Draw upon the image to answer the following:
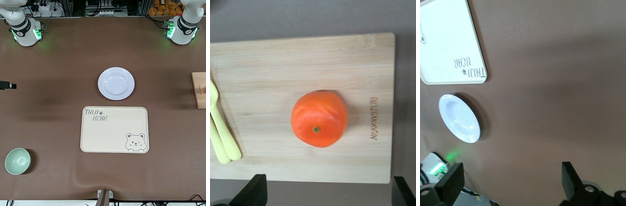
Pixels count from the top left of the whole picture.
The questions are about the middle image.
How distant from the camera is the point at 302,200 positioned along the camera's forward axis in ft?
1.346

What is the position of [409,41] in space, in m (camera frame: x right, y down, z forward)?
(0.126, -0.081, 0.266)

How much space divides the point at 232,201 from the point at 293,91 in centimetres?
20.7

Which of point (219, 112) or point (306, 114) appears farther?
point (219, 112)

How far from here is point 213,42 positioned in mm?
327

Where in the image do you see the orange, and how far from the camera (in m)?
(319, 118), 0.259 m

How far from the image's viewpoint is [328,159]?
34.9 centimetres

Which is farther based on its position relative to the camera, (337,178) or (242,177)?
(242,177)

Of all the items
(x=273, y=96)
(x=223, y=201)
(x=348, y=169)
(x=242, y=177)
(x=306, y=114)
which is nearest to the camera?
(x=306, y=114)

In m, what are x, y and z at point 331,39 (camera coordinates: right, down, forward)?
(0.025, -0.082, 0.278)

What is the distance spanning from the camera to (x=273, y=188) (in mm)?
412

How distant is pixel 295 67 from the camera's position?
11.91 inches

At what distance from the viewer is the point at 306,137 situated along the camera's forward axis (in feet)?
0.898

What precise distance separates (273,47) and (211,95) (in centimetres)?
12.3

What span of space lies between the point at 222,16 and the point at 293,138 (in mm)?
199

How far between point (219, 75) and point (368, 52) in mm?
218

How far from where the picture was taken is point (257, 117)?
34.6 cm

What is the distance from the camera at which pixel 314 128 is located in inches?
10.43
